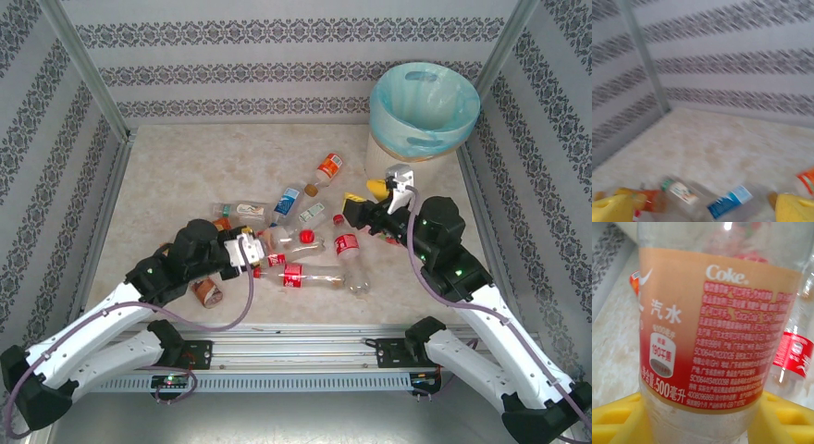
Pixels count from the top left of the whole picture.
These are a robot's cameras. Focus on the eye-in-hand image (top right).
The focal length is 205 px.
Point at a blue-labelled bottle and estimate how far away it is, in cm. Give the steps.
Position in the image: (729, 202)
Edge pixels: (723, 196), (738, 221)
Span in pixels = √((738 - 723)² + (221 - 196)²) = 29 px
True span ≈ 5.8 cm
Depth = focal length · true span / span in pixels = 205 · 5.8 / 29 = 41.0 cm
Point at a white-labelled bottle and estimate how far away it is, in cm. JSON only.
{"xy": [682, 191], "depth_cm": 47.0}
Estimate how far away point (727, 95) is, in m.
0.765
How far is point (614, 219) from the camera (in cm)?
7.6
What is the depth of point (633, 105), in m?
0.896
